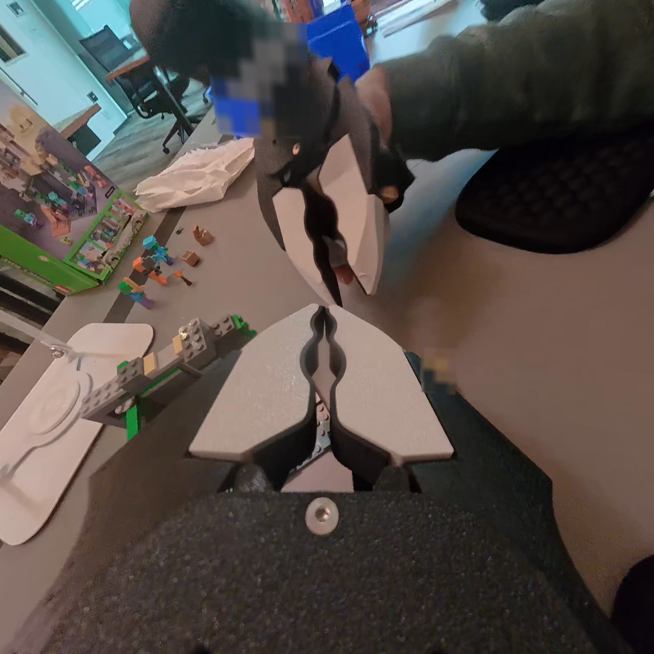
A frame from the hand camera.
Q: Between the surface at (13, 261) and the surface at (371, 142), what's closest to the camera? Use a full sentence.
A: Of the surface at (13, 261) and the surface at (371, 142), the camera is closer to the surface at (371, 142).
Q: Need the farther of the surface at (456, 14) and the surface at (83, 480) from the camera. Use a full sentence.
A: Between the surface at (456, 14) and the surface at (83, 480), the one lying at greater depth is the surface at (456, 14).
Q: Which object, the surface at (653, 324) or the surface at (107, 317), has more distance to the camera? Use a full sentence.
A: Between the surface at (653, 324) and the surface at (107, 317), the one lying at greater depth is the surface at (107, 317).
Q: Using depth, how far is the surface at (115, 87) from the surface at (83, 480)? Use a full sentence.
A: The actual distance between the surface at (115, 87) and the surface at (83, 480) is close to 686.0 centimetres.
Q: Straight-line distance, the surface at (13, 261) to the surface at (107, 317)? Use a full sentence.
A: Measured in 3D, the distance from the surface at (13, 261) to the surface at (107, 317) is 16.5 centimetres.
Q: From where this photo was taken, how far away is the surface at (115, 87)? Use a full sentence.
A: From where the picture was taken, the surface at (115, 87) is about 459.4 centimetres away.
